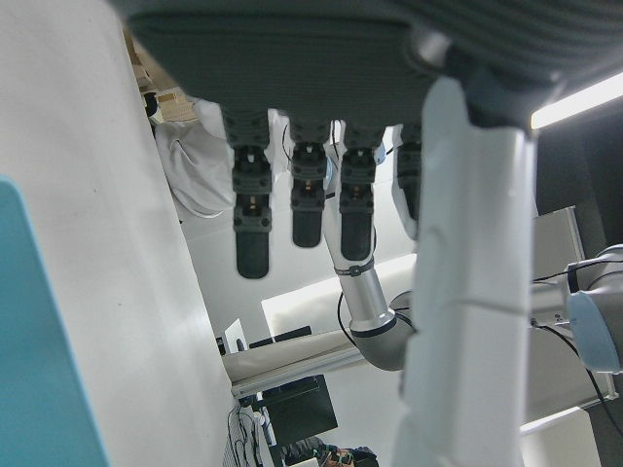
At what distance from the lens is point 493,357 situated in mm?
67

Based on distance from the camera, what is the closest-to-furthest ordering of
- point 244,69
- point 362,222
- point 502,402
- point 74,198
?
point 502,402 → point 244,69 → point 362,222 → point 74,198

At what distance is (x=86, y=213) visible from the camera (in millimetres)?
630

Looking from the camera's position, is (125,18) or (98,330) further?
(98,330)

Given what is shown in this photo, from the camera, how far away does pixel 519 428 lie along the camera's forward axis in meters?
0.067

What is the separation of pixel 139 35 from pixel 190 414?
88.5 cm

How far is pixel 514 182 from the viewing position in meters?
0.070

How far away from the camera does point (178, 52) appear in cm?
8.5

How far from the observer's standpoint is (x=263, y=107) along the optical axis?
0.098 metres

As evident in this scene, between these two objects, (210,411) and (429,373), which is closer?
(429,373)

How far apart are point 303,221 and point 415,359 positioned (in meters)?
0.154

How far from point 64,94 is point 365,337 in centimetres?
62.9

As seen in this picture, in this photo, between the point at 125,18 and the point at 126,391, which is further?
the point at 126,391

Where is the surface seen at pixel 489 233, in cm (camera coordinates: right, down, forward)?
(2.7, 0.0, 6.9)

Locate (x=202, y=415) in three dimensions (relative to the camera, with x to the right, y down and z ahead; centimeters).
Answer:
(-23.1, 38.7, 94.1)

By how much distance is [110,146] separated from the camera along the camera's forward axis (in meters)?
0.833

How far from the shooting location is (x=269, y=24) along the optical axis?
0.078 m

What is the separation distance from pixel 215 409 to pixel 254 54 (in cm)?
111.4

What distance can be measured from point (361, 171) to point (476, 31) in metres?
0.131

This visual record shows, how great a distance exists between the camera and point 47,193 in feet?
1.751

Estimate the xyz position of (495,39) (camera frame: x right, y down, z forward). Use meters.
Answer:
(0.026, -0.028, 0.064)

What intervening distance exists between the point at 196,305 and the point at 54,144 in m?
0.689

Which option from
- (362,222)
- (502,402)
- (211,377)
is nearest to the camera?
(502,402)
